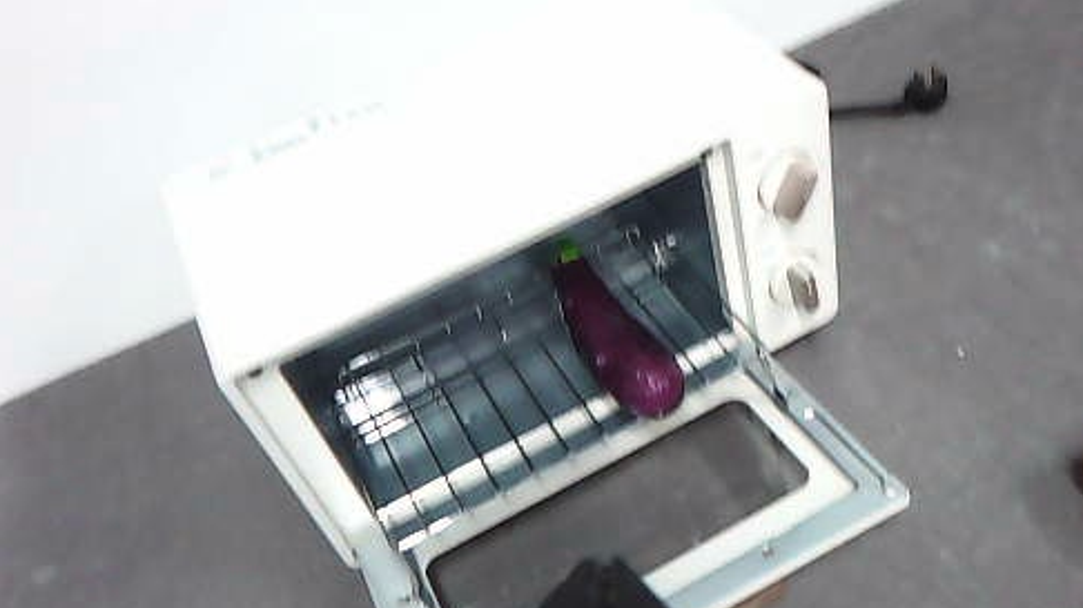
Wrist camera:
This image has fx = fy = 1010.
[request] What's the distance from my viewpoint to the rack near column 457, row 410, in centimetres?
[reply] 69.0 centimetres
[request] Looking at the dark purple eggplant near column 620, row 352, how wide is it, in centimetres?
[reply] 3.7 centimetres
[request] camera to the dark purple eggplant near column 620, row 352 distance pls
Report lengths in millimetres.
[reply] 580 millimetres
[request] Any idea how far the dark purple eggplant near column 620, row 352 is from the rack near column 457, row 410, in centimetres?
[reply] 15.9 centimetres
